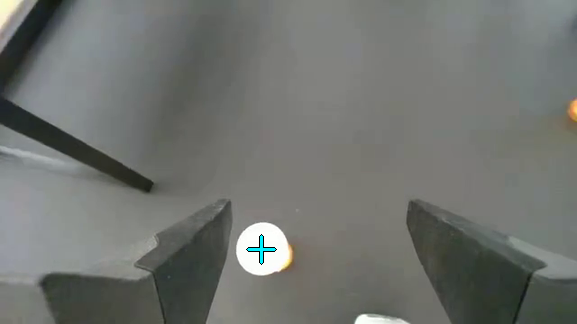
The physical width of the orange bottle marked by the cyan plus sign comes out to 3 centimeters.
